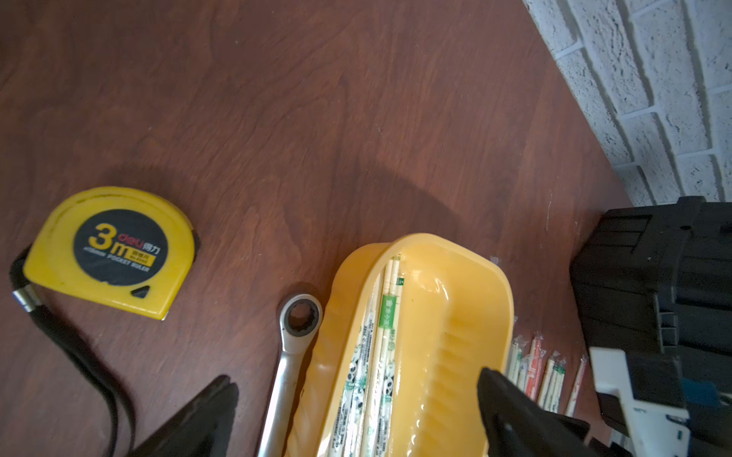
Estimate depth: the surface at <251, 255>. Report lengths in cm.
17.5 cm
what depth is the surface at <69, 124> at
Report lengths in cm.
12.9 cm
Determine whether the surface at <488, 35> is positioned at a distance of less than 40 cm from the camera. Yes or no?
Yes
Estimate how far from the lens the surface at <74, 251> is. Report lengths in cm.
11.4 cm
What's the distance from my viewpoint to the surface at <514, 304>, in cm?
34.5 cm
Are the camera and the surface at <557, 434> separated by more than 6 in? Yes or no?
No
